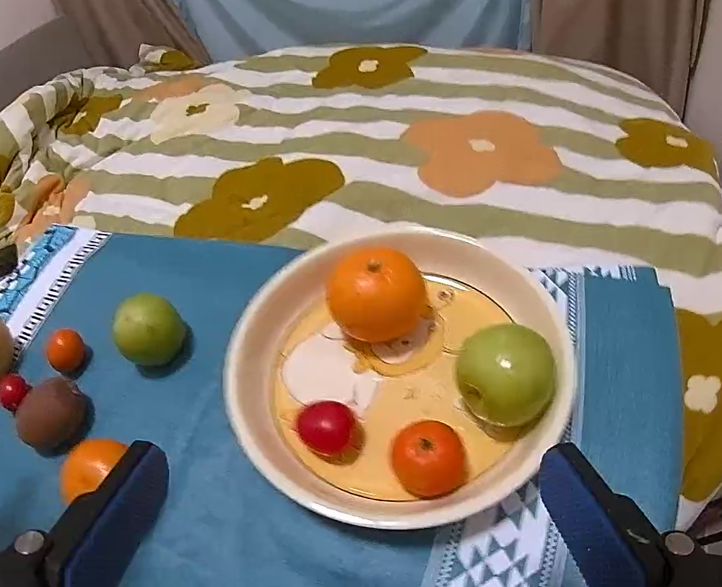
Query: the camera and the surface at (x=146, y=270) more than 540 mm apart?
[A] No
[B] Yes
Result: [A]
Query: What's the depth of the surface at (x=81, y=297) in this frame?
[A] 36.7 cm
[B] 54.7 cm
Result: [A]
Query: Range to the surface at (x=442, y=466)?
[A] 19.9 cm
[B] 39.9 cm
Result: [A]
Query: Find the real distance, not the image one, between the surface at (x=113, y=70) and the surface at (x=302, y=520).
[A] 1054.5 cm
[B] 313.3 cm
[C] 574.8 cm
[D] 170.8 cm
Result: [D]
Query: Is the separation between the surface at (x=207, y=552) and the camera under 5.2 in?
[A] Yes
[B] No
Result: [B]
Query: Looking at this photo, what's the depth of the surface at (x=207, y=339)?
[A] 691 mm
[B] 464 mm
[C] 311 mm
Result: [C]
